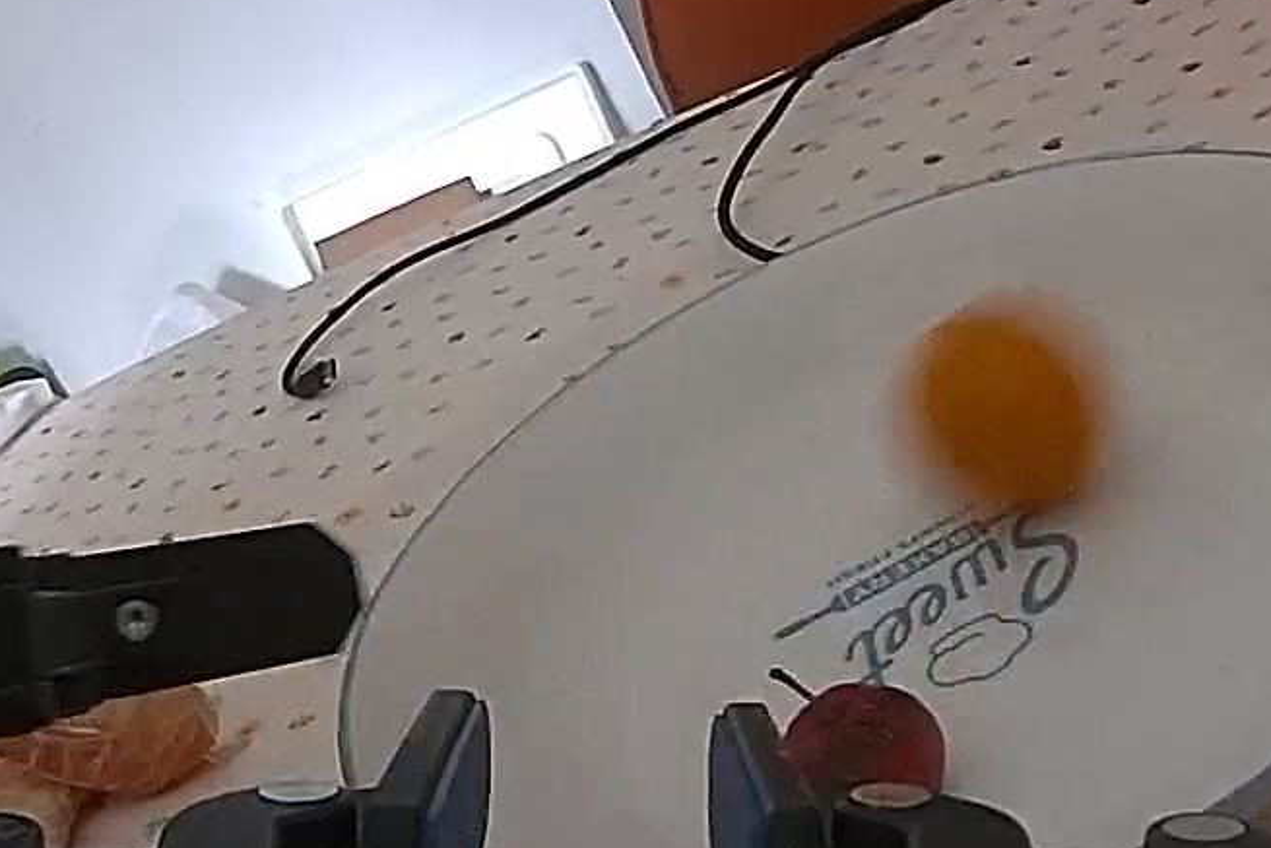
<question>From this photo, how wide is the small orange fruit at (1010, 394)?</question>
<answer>That'd be about 3.7 centimetres.</answer>
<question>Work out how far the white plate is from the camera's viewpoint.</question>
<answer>27.8 centimetres from the camera.</answer>
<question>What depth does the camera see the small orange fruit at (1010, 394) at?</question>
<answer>It's roughly 25.0 centimetres from the lens.</answer>
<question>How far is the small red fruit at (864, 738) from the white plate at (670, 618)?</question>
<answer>Roughly 8.2 centimetres in a straight line.</answer>
